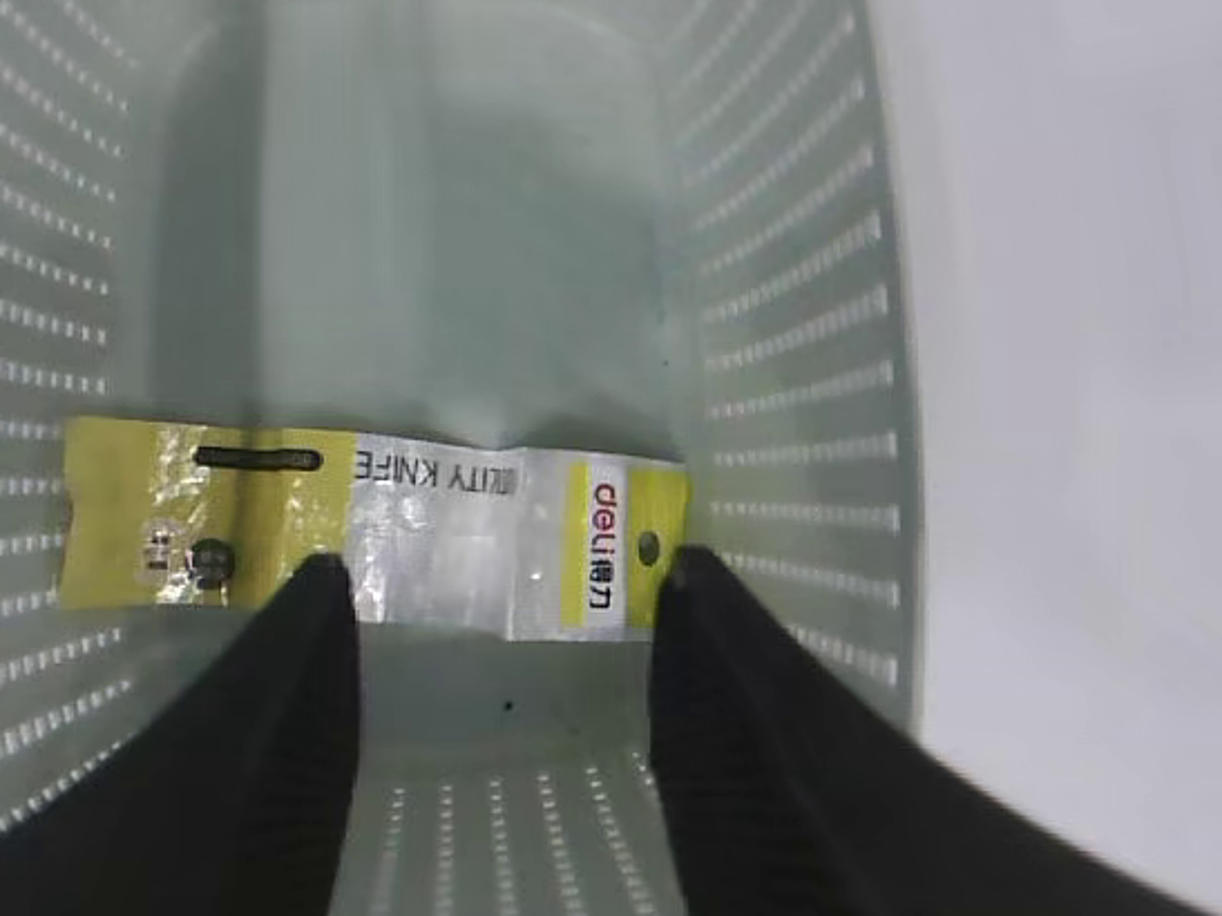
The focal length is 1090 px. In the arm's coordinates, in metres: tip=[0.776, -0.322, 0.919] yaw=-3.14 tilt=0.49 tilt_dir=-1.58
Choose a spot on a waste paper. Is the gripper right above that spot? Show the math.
Waste paper: at (376, 517)
Spot straight below the gripper: (487, 505)
Gap right in the image: about -0.023 m
Gap up in the image: about -0.001 m
Image right, in the arm's axes = (cos(yaw), sin(yaw)) = (cos(-3.14), sin(-3.14)) = (-1.000, -0.002)
Image up, in the arm's axes = (-sin(yaw), cos(yaw)) = (0.002, -1.000)
Move = gap right * image right + gap up * image up = -0.023 * (-1.000, -0.002) + (-0.001) * (0.002, -1.000) = (0.023, 0.001) m
Target = tip + move = (0.776, -0.322) + (0.023, 0.001) = (0.799, -0.321) m
Distance to move = sqrt(0.023^2 + 0.001^2) = 0.023 m
Lined up (within 0.02 m)? 0.023 >= 0.02, so no
